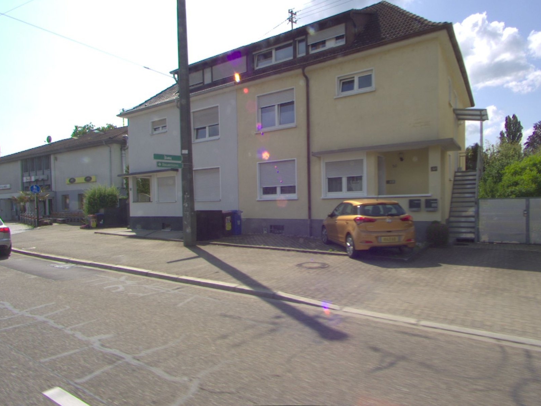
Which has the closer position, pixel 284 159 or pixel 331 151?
pixel 331 151

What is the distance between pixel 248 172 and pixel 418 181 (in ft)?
24.1

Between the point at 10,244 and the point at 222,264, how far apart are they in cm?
761

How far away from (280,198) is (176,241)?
455 cm

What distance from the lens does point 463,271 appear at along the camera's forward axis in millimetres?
7051

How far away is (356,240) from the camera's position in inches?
324

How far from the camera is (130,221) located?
79.2 feet

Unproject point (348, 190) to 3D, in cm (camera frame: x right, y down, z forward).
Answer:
(301, -46, 1265)

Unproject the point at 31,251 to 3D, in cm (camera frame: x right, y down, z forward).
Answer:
(-823, 161, 1198)

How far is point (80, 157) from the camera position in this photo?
32.6 metres

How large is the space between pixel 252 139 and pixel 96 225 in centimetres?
1336

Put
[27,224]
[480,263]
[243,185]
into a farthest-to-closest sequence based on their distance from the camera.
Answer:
[27,224]
[243,185]
[480,263]

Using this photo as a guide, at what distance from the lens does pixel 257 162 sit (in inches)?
593

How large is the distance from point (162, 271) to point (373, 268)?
15.9ft

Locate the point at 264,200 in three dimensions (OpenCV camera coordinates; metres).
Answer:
(-0.26, -0.13, 14.78)

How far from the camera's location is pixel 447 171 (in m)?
12.2

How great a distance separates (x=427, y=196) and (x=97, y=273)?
9945 millimetres

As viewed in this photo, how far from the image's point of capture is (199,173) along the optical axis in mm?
17415

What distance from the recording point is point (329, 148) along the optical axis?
1289cm

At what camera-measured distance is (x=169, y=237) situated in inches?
552

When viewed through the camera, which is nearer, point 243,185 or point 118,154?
point 243,185

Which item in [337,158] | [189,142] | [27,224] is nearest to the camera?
[189,142]

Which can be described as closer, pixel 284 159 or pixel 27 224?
pixel 284 159
